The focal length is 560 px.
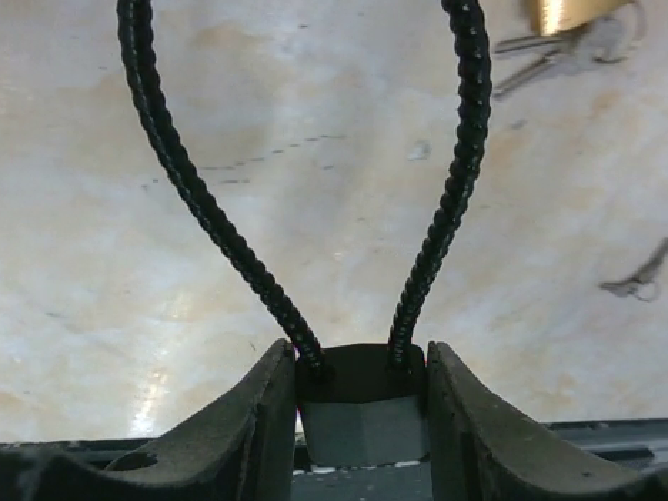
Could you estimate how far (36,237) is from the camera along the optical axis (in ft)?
0.581

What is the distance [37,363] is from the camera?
0.206 m

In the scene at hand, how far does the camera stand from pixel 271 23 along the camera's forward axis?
16.3 centimetres

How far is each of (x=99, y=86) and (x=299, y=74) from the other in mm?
57

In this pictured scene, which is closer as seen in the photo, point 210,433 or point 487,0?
point 210,433

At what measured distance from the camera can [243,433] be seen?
84 mm

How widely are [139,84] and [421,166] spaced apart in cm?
13.1

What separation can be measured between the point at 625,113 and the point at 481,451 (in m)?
0.210

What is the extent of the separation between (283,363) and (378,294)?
0.131 metres

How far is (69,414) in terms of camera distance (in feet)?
0.743

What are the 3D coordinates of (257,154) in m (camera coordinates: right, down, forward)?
(-0.025, -0.031, 0.186)

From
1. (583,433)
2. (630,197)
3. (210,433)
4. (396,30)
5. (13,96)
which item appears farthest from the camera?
(583,433)

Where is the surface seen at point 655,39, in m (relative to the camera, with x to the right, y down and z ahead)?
(0.127, -0.083, 0.217)

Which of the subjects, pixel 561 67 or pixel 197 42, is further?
pixel 561 67

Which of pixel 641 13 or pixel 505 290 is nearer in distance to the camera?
pixel 641 13

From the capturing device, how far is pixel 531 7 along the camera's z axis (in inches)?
7.22

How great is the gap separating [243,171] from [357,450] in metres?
0.097

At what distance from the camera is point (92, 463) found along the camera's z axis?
0.250 m

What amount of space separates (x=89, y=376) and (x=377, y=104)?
150 mm

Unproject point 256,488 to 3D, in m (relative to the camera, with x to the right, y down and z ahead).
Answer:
(-0.012, 0.035, 0.081)

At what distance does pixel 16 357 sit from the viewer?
7.91 inches

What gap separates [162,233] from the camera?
0.628 feet

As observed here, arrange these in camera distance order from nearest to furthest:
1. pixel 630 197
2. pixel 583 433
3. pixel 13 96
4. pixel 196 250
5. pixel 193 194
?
1. pixel 193 194
2. pixel 13 96
3. pixel 196 250
4. pixel 630 197
5. pixel 583 433
